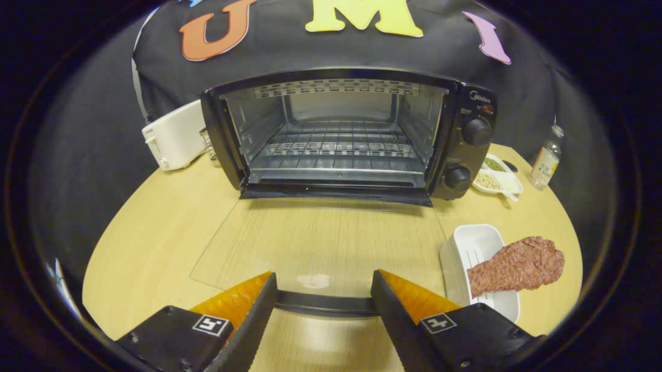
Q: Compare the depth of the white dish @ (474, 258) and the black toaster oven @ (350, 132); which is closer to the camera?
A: The white dish.
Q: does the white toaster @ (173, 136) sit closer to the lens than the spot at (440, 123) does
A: No.
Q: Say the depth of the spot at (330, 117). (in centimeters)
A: 38.6 centimeters.
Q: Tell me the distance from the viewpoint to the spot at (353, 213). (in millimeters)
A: 256 millimeters.
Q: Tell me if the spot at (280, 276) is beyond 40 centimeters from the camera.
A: No.
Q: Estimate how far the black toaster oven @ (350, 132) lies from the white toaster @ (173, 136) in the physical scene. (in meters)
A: 0.405 meters.
